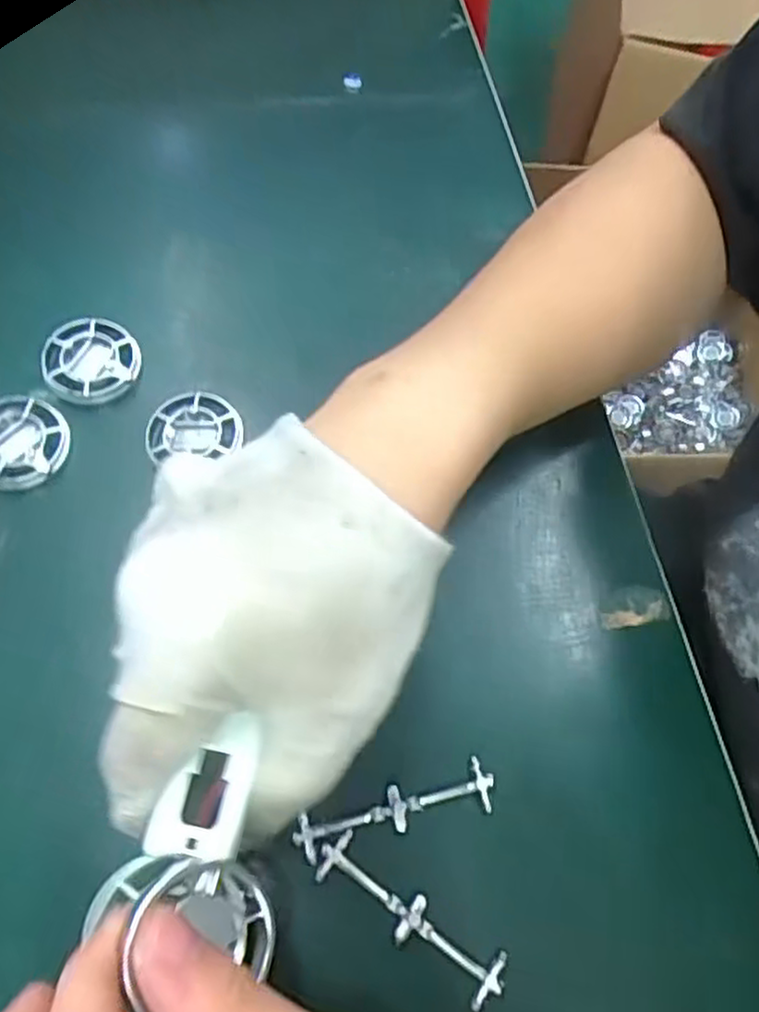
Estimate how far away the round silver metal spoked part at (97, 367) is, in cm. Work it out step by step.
Endpoints: (40, 361), (142, 361)
True size ≈ 4.4 cm
Apparent size = 142 − 40 = 102 px
Focal length ≈ 730 px
Depth = focal length × true size / apparent size = 730 × 4.4 / 102 = 31.5 cm
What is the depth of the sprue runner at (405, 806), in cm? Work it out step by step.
Endpoints: (295, 845), (494, 778)
True size ≈ 7.4 cm
Apparent size = √((494 − 295)² + (845 − 778)²) = 210 px
Depth = focal length × true size / apparent size = 730 × 7.4 / 210 = 25.7 cm
